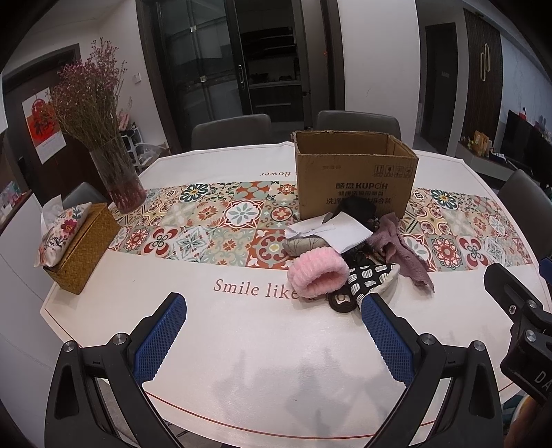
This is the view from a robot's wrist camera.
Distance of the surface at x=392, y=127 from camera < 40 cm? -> no
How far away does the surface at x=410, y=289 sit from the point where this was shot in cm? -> 30.0 cm
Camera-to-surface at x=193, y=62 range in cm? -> 123.3 cm
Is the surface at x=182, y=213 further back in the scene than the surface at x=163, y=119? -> no
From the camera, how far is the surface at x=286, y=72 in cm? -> 285.4 cm
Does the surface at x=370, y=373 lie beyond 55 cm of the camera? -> no
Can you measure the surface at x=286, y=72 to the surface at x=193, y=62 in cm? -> 227.5 cm
